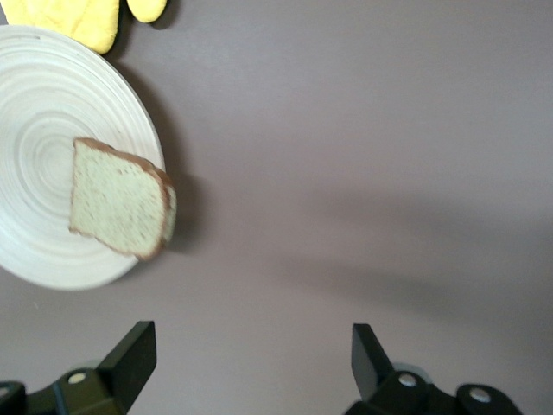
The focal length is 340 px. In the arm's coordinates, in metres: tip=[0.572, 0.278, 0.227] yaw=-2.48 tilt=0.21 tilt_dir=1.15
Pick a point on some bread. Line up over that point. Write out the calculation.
Bread: pixel (123, 198)
Spot straight below the gripper: (303, 219)
Gap right in the image ≈ -0.191 m
Gap up in the image ≈ 0.030 m
Image right, in the arm's axes = (cos(yaw), sin(yaw)) = (cos(-2.48), sin(-2.48)) = (-0.789, -0.614)
Image up, in the arm's axes = (-sin(yaw), cos(yaw)) = (0.614, -0.789)
Move = gap right × image right + gap up × image up = -0.191 × (-0.789, -0.614) + 0.030 × (0.614, -0.789) = (0.169, 0.094) m
New position = tip + move = (0.572, 0.278) + (0.169, 0.094) = (0.741, 0.372) m
Length of the move = √(0.169² + 0.094²) = 0.193 m
Already lined up (within 0.02 m)? 0.193 ≥ 0.02, so no
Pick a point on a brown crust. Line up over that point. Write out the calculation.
Brown crust: pixel (160, 176)
Spot straight below the gripper: (303, 219)
Gap right in the image ≈ -0.141 m
Gap up in the image ≈ 0.054 m
Image right, in the arm's axes = (cos(yaw), sin(yaw)) = (cos(-2.48), sin(-2.48)) = (-0.789, -0.614)
Image up, in the arm's axes = (-sin(yaw), cos(yaw)) = (0.614, -0.789)
Move = gap right × image right + gap up × image up = -0.141 × (-0.789, -0.614) + 0.054 × (0.614, -0.789) = (0.144, 0.044) m
New position = tip + move = (0.572, 0.278) + (0.144, 0.044) = (0.716, 0.322) m
Length of the move = √(0.144² + 0.044²) = 0.151 m
Already lined up (within 0.02 m)? 0.151 ≥ 0.02, so no
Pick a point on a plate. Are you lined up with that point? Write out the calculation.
Plate: pixel (62, 94)
Spot straight below the gripper: (303, 219)
Gap right in the image ≈ -0.274 m
Gap up in the image ≈ 0.144 m
Image right, in the arm's axes = (cos(yaw), sin(yaw)) = (cos(-2.48), sin(-2.48)) = (-0.789, -0.614)
Image up, in the arm's axes = (-sin(yaw), cos(yaw)) = (0.614, -0.789)
Move = gap right × image right + gap up × image up = -0.274 × (-0.789, -0.614) + 0.144 × (0.614, -0.789) = (0.305, 0.055) m
New position = tip + move = (0.572, 0.278) + (0.305, 0.055) = (0.877, 0.333) m
Length of the move = √(0.305² + 0.055²) = 0.310 m
Lined up (within 0.02 m)? 0.310 ≥ 0.02, so no
